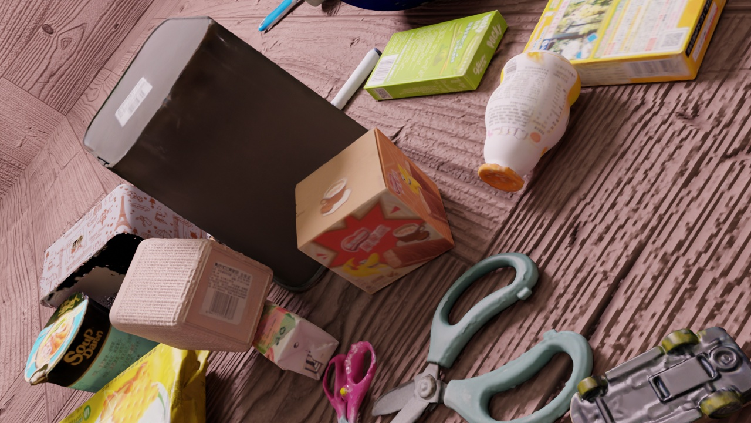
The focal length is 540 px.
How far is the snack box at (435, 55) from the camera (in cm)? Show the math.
Edges: (369, 76), (497, 47)
Physical size ≈ 14.4 cm
Size in pixels = √((497 - 369)² + (76 - 47)²) = 131 px
Distance from the camera = focal length × physical size / size in pixels = 540 × 14.4 / 131 = 59.4 cm
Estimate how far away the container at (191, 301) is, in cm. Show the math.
Edges: (125, 274), (260, 317)
Physical size ≈ 12.7 cm
Size in pixels = √((260 - 125)² + (317 - 274)²) = 142 px
Distance from the camera = focal length × physical size / size in pixels = 540 × 12.7 / 142 = 48.3 cm
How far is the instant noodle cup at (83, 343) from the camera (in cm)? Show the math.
Edges: (90, 297), (31, 384)
Physical size ≈ 12.4 cm
Size in pixels = √((90 - 31)² + (384 - 297)²) = 105 px
Distance from the camera = focal length × physical size / size in pixels = 540 × 12.4 / 105 = 63.8 cm
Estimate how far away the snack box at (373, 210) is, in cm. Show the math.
Edges: (306, 255), (421, 169)
Physical size ≈ 12.1 cm
Size in pixels = √((421 - 306)² + (255 - 169)²) = 144 px
Distance from the camera = focal length × physical size / size in pixels = 540 × 12.1 / 144 = 45.4 cm
